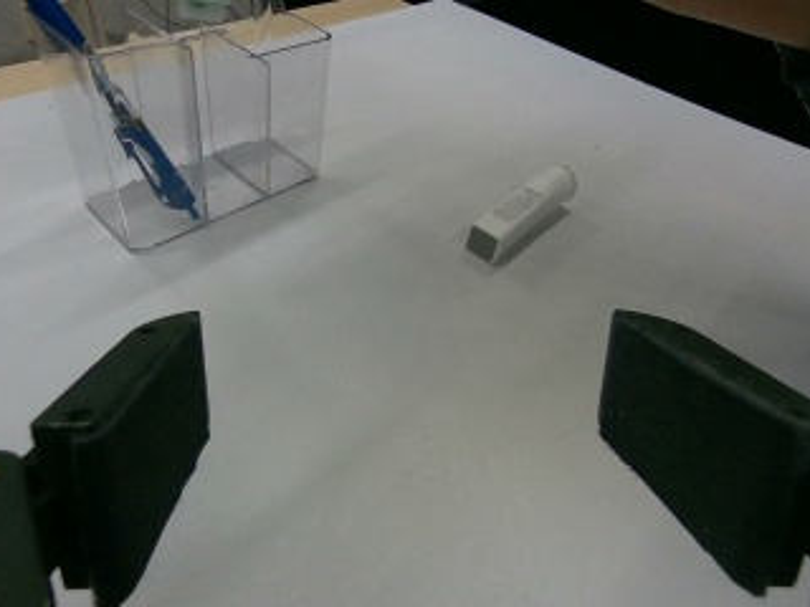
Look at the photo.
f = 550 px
What distance is the white stick from the camera at?
306 millimeters from the camera.
Does the white stick measure less than 40 millimeters from side to side? Write 1 for yes and 0 for no.
1
Please compute the straight-line distance between the pen holder at pixel (259, 115) and the white stick at pixel (520, 213).
150 millimeters
What's the distance from my viewpoint to the blue pen?
242 millimeters.
How far does the pen holder lie from the point of view of this shot?
I'd estimate 279 millimeters.
